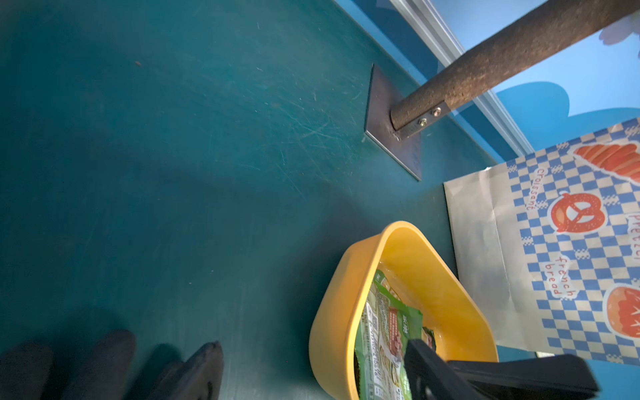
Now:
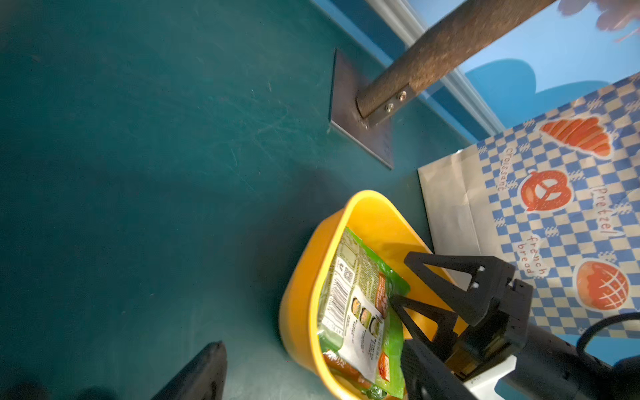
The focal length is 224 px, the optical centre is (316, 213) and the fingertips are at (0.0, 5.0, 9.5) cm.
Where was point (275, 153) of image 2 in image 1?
[316, 156]
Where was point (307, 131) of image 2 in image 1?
[345, 139]
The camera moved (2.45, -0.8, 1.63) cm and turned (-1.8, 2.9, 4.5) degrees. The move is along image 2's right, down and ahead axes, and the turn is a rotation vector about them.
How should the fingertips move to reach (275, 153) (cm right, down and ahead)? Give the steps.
Same point in image 1: (316, 156)
Lens distortion: small
Without the rotation = (316, 156) rotated by (1.8, -2.9, -4.5) degrees = (300, 149)
Parallax in x = 300 − 275 = 25 px
Pixels from centre = 300 − 316 = -16 px
Depth = (focal length × move right − pixels from centre × move ahead) / parallax = (224 × 2.45 − (-16) × 1.63) / 25 = (548.8 − (-26.08)) / 25 = 574.88 / 25 = 23.0 cm
Right of the camera ≈ -4.2 cm
Down from the camera ≈ -5.8 cm
From the fingertips = (right, down, depth) − fingertips = (-4.2, -5.8, 23.0) − (0.0, 5.0, 9.5) = (-4.2, -10.8, 13.5) cm
Between the fingers? no
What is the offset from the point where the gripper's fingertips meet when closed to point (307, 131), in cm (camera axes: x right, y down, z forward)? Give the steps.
Same point in image 1: (345, 139)
Lens distortion: small
Without the rotation = (345, 139) rotated by (1.8, -2.9, -4.5) degrees = (328, 130)
Parallax in x = 328 − 307 = 21 px
Pixels from centre = 328 − 316 = 12 px
Depth = (focal length × move right − pixels from centre × move ahead) / parallax = (224 × 2.45 − 12 × 1.63) / 21 = (548.8 − 19.56) / 21 = 529.24 / 21 = 25.2 cm
Right of the camera ≈ -1.0 cm
Down from the camera ≈ -8.7 cm
From the fingertips = (right, down, depth) − fingertips = (-1.0, -8.7, 25.2) − (0.0, 5.0, 9.5) = (-1.0, -13.7, 15.7) cm
Between the fingers? no
